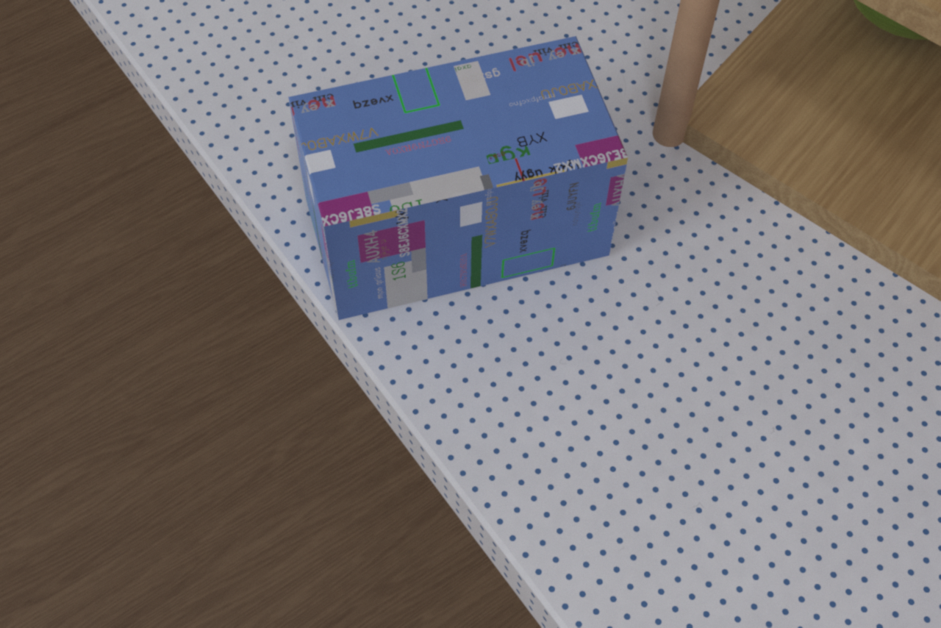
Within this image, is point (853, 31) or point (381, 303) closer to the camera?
point (381, 303)

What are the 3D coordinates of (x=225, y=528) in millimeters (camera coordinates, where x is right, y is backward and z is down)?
(-283, -1494, 247)

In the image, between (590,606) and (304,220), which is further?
(304,220)

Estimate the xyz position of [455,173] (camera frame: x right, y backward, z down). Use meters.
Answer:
(-0.006, -0.513, -0.055)

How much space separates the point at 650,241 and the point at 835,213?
8.3 centimetres

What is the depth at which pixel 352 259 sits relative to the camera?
526 millimetres

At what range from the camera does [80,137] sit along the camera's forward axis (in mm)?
1773

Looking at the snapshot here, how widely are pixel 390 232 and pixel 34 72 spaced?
147.0cm

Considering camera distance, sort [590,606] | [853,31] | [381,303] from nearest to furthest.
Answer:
[590,606]
[381,303]
[853,31]

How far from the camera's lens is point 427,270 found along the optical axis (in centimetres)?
55.0

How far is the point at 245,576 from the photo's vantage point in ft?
4.808

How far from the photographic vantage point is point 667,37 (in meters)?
0.648

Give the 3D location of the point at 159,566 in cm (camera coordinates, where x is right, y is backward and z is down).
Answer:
(-35.4, -147.0, 28.7)

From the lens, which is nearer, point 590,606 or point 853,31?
point 590,606

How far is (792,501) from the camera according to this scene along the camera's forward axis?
52.5 centimetres

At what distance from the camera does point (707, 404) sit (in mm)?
546

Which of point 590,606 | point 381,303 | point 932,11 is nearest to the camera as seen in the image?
point 932,11

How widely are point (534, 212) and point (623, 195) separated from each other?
8.0 centimetres

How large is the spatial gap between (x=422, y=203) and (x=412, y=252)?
1.32 inches

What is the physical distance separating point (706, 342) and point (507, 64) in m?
0.147

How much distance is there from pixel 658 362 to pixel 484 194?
110 mm

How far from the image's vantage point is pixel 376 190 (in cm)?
50.8

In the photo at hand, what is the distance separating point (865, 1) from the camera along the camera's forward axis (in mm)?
482
